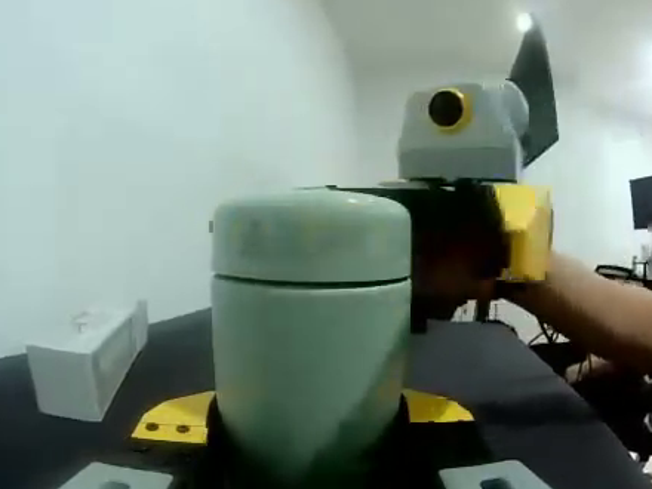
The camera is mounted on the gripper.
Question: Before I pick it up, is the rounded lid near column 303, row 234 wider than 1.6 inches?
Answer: Nope.

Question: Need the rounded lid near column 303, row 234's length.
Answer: ~2 inches.

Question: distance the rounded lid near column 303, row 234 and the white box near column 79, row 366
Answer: ~9 inches.

